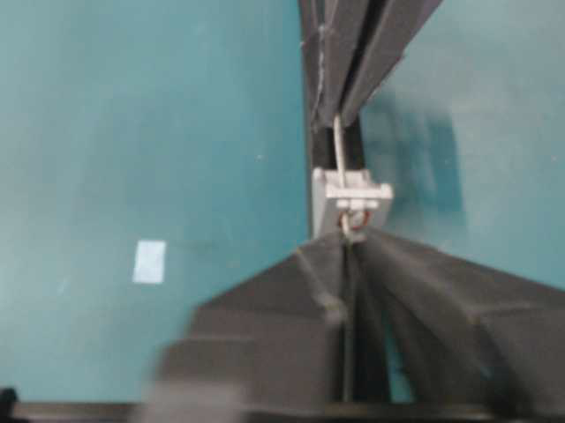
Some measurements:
Which is closer: the surface at (432, 25), the surface at (207, 281)? Reply in plain English.

The surface at (207, 281).

Is the surface at (501, 232) or is the surface at (421, 37) the farther one from the camera? Reply in plain English.

The surface at (421, 37) is the farther one.

Estimate the camera's range to the surface at (298, 217). (in mm) No need to be exact. Reply in plain English.

About 237 millimetres.

Guess how far the surface at (71, 171) is from the lens. (in mm) No need to be exact. Reply in plain English.

Somewhere near 244 millimetres.

How much distance separates the camera from the surface at (422, 98)? (in mm) No need to be exact. Reply in plain English.

Its depth is about 278 millimetres.

